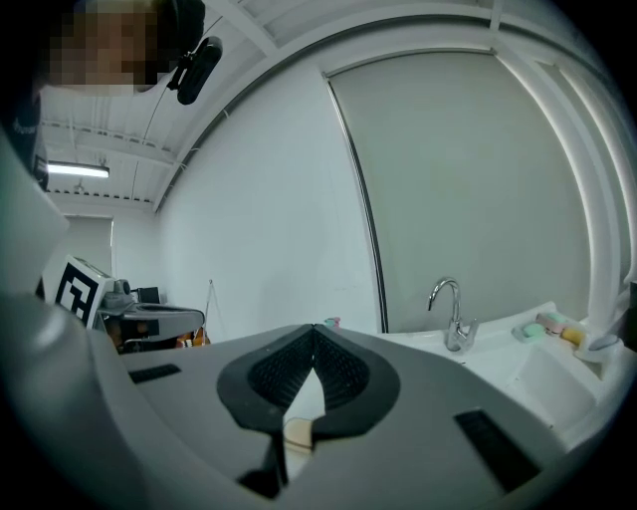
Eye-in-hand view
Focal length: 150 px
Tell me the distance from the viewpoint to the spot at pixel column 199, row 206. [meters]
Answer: 1.161
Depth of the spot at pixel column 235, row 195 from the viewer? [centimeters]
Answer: 89.4
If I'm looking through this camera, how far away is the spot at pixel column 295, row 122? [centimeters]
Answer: 68.9
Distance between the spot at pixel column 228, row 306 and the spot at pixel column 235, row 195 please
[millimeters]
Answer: 770
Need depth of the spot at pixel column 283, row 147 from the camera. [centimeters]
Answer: 72.0
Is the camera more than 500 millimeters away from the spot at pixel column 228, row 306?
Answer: yes
